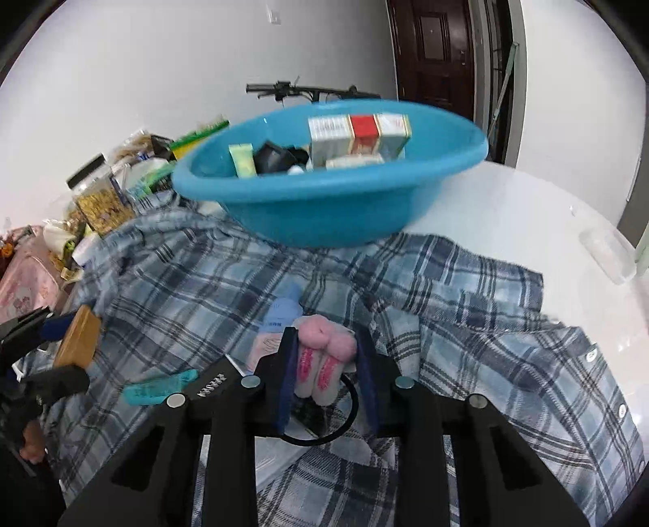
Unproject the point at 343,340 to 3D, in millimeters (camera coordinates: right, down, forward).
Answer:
(9, 32, 112)

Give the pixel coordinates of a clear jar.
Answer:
[99, 198]

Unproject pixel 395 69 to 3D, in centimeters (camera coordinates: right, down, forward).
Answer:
(111.8, -310.4, 278.9)

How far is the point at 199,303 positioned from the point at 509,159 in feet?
5.77

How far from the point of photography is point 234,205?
0.19 metres

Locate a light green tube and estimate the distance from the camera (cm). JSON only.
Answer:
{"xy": [243, 160], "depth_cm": 29.1}

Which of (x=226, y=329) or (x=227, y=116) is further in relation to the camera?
(x=227, y=116)

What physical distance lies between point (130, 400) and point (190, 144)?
49.4 centimetres

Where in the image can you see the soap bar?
(78, 341)

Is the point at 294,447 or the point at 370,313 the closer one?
the point at 294,447

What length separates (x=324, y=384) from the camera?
112 millimetres

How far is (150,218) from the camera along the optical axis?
0.971ft

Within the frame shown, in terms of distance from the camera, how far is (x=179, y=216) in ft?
0.98

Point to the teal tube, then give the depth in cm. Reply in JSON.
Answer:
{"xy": [157, 389], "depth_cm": 14.3}

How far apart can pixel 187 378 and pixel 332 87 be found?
1.96 meters

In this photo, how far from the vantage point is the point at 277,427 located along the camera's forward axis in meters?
0.06

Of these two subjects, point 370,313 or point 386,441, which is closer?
point 386,441

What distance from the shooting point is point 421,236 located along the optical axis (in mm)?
214

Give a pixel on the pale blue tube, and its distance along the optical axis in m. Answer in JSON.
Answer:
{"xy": [279, 320], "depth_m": 0.143}

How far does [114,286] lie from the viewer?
211 mm

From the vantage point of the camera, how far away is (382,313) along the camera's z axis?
0.18m

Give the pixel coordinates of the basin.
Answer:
(324, 202)

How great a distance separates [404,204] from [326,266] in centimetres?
8.5
